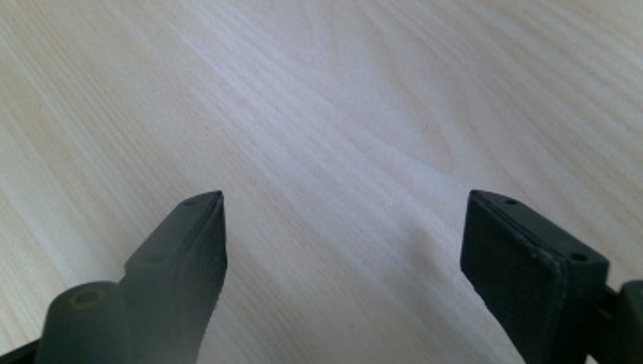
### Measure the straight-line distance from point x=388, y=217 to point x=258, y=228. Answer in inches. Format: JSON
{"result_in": 1.8}

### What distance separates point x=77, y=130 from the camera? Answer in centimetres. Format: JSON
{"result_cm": 15.1}

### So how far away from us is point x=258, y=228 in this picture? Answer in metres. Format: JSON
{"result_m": 0.139}

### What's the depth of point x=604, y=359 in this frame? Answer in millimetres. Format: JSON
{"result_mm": 66}

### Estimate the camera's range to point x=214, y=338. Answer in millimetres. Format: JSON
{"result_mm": 131}

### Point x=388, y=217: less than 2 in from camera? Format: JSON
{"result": false}

